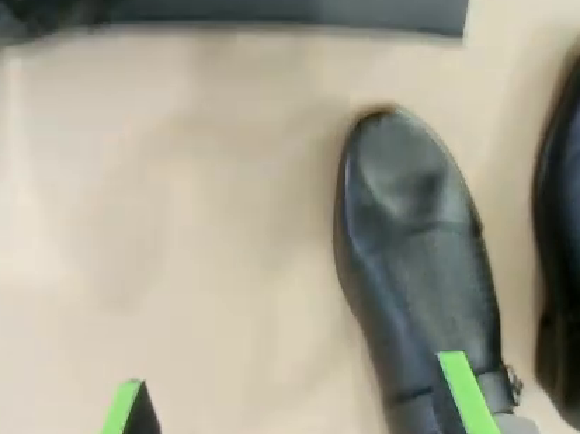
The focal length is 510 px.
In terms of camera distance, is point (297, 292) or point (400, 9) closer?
point (400, 9)

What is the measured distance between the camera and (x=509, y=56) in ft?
0.909

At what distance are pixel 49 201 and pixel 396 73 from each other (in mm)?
206

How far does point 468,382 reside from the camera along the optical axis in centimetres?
11.7

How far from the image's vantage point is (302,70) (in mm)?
265

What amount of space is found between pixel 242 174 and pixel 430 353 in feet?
0.450

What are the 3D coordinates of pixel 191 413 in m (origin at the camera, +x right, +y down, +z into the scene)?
(-0.065, 0.129, 0.313)

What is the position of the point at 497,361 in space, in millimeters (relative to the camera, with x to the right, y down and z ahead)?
(113, 77, 253)

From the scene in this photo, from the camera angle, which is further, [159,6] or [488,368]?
[488,368]

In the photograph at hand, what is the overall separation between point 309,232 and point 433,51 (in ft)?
0.412

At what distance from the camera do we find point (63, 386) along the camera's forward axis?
297 mm

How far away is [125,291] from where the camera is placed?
0.935 ft

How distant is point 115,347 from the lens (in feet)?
0.963

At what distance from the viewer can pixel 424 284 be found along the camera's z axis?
25.1 centimetres

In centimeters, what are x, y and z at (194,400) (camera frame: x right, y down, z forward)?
(-6.2, 11.9, 31.1)

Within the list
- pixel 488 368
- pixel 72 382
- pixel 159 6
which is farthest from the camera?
pixel 72 382

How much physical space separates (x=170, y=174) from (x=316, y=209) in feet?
0.274

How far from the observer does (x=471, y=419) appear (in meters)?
0.103

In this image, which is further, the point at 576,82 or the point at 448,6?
the point at 576,82

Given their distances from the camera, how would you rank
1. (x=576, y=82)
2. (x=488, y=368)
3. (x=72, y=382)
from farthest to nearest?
(x=72, y=382) > (x=576, y=82) > (x=488, y=368)

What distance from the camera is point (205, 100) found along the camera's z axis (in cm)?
26.3

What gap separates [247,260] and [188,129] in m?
0.081

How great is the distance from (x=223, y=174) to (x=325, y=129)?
0.060m
